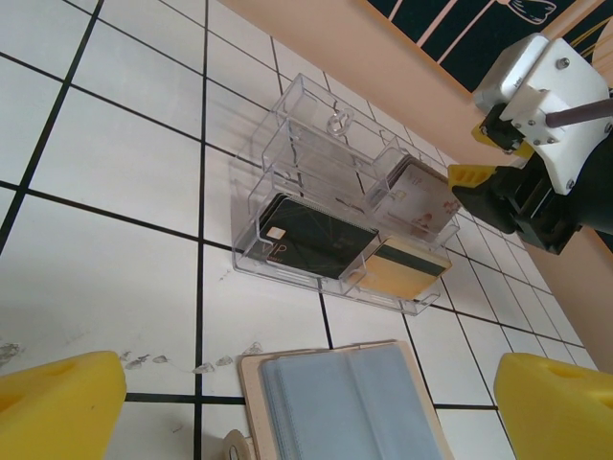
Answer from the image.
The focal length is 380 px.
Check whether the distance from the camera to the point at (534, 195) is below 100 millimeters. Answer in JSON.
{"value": false}
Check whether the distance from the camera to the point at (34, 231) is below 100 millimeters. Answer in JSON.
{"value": false}
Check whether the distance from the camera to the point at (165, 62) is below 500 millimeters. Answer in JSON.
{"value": true}
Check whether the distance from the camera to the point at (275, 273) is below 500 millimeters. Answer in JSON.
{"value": true}
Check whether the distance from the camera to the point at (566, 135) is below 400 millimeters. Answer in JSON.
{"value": true}
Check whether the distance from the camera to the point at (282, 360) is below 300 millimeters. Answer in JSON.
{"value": true}
